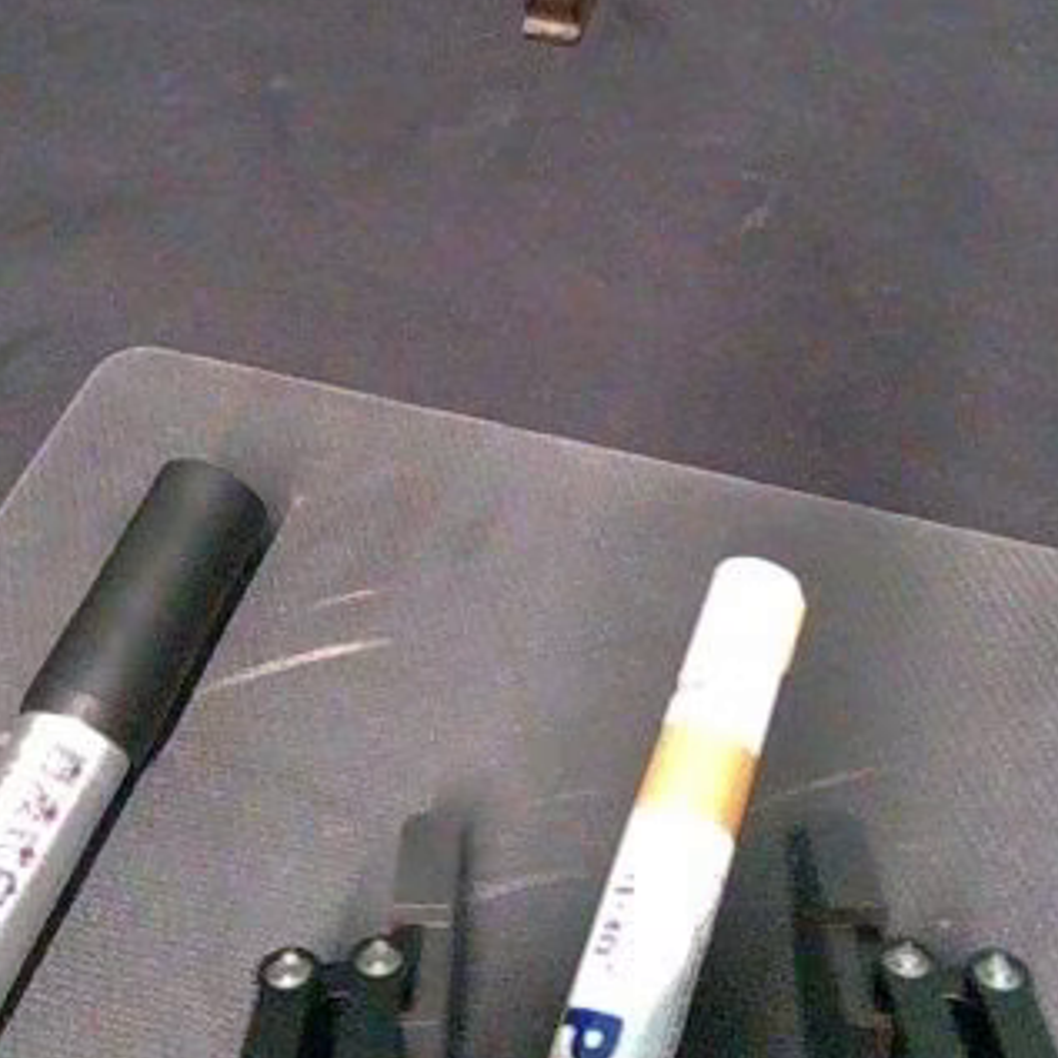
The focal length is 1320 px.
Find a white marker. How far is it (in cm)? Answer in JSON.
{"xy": [615, 1049], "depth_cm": 14.6}
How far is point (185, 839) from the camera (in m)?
0.19
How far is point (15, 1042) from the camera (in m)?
0.17
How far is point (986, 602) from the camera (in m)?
0.21
